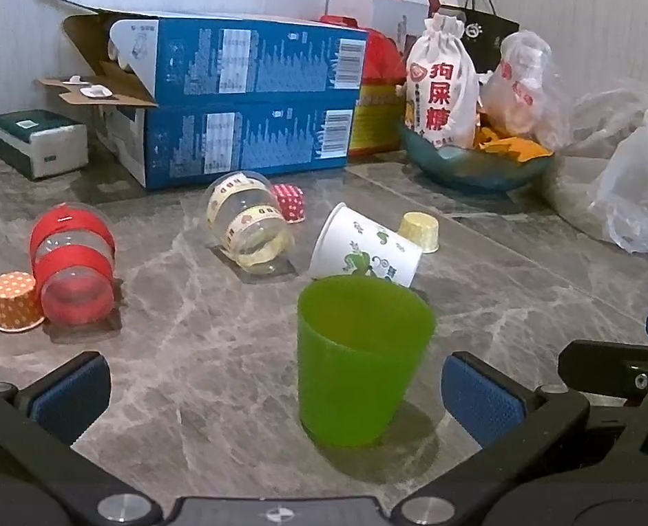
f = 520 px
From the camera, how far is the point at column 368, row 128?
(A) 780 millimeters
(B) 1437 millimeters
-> (A)
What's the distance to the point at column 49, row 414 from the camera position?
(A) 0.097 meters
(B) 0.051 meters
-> (A)
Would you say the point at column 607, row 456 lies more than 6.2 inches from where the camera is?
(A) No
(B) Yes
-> (A)
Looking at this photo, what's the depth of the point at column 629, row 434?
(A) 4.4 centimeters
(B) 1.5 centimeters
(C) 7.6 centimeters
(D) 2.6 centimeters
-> (C)
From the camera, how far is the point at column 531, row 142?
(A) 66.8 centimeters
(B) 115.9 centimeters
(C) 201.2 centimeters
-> (A)
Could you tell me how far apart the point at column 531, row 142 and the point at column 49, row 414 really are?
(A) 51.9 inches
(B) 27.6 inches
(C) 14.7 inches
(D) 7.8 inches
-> (B)
